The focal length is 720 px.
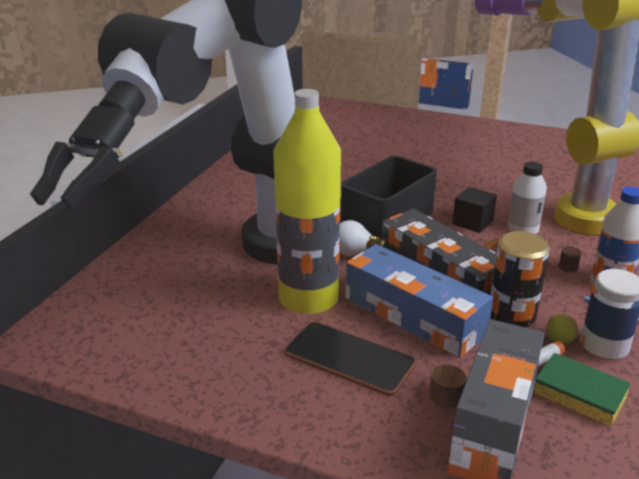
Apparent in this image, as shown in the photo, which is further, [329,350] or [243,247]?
[243,247]

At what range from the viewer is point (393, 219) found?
1.13m

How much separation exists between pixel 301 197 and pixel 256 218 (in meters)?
0.27

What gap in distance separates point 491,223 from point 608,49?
0.33 meters

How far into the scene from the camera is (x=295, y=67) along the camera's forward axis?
1749mm

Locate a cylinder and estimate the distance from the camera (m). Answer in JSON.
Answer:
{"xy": [446, 385], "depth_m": 0.850}

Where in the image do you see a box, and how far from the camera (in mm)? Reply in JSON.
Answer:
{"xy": [439, 249], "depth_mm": 1051}

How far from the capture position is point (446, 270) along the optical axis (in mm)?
1038

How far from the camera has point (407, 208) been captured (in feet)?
3.93

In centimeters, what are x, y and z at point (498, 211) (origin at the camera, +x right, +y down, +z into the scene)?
(31.7, -4.9, 127.8)

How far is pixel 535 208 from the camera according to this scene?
1183mm

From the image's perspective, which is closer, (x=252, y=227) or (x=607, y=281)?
(x=607, y=281)

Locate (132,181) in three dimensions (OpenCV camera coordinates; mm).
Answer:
(-313, -98, 1200)

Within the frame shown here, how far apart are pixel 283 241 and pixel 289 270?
0.143 feet

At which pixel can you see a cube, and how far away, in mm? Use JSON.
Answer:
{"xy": [474, 209], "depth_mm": 1199}

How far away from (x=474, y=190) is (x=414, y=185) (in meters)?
0.12

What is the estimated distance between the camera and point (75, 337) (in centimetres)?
97.6

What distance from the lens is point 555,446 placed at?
0.81 meters

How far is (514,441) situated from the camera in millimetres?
719

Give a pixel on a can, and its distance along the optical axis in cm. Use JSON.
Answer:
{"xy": [519, 278], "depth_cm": 94.5}
